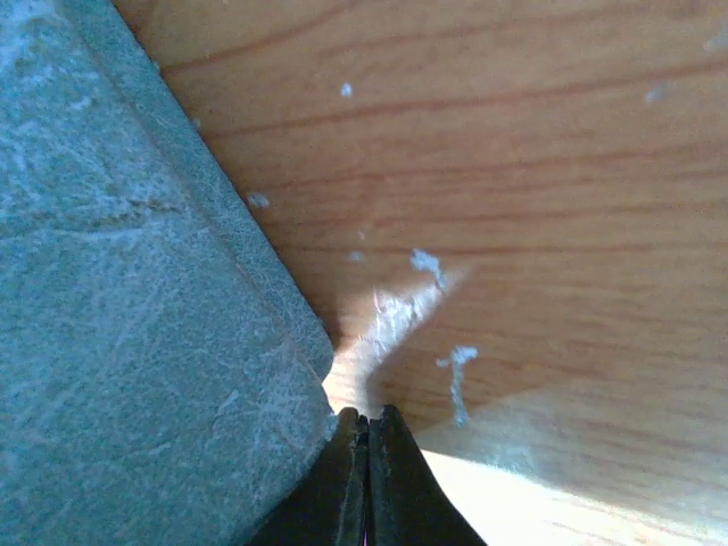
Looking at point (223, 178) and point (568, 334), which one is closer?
point (568, 334)

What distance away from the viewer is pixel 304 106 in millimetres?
69

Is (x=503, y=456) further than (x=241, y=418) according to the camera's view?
Yes

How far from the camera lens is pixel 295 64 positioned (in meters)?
0.066

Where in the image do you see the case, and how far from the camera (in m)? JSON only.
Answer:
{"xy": [126, 320], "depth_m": 0.054}

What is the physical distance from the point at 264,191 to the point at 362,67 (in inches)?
1.23

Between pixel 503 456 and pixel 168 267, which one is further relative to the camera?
pixel 503 456

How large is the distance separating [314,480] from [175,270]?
0.115ft

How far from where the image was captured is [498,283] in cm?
6.6

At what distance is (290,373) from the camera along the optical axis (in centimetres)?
7.2

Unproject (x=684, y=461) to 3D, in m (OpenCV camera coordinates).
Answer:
(0.046, 0.027, 0.063)

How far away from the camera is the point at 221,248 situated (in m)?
0.068

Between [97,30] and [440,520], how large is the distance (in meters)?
0.091

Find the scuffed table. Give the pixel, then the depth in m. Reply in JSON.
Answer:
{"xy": [546, 171], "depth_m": 0.055}

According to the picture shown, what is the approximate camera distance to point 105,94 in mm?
62

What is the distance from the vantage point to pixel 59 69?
5.9 centimetres

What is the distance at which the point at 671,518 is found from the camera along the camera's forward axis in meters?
0.069

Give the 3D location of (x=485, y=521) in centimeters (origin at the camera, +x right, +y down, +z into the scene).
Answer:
(2.6, 5.4, 9.4)
